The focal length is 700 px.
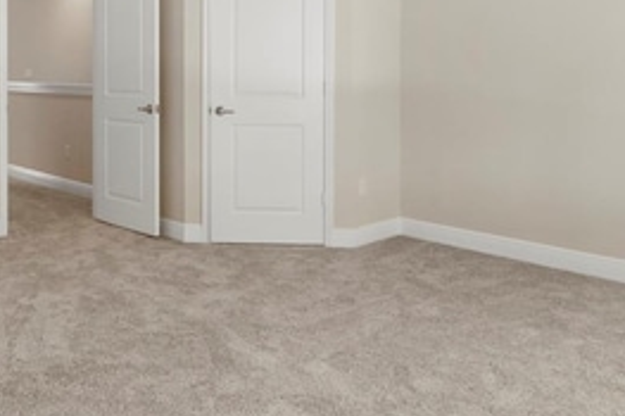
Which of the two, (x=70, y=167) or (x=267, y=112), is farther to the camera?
(x=70, y=167)

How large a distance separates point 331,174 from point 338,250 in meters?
0.52

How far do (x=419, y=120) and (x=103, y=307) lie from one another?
108 inches

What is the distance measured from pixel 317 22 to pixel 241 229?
1541 mm

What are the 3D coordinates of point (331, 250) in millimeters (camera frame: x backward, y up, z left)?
(-4897, -267, -104)

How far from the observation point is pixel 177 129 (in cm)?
493

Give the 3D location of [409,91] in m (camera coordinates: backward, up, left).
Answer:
(-5.25, 0.88, -0.70)

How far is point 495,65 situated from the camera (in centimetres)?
479

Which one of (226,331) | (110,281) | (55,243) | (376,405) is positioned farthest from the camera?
(55,243)

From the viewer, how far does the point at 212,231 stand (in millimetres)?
4935

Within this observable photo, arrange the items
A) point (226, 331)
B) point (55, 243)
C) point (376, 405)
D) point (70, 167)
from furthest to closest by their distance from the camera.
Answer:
1. point (70, 167)
2. point (55, 243)
3. point (226, 331)
4. point (376, 405)

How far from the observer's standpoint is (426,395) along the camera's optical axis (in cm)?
278

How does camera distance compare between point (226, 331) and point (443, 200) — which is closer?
point (226, 331)

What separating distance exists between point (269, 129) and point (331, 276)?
47.1 inches

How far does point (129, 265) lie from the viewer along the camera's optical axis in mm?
4318

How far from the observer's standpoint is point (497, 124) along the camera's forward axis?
4.84 meters

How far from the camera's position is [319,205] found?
16.4 ft

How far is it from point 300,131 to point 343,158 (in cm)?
35

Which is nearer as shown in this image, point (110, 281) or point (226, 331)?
point (226, 331)

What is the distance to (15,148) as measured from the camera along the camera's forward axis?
775 centimetres

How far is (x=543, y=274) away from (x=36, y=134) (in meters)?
5.34

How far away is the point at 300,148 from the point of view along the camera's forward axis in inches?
194

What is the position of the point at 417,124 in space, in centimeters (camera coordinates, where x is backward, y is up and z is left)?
(-524, 63, -74)
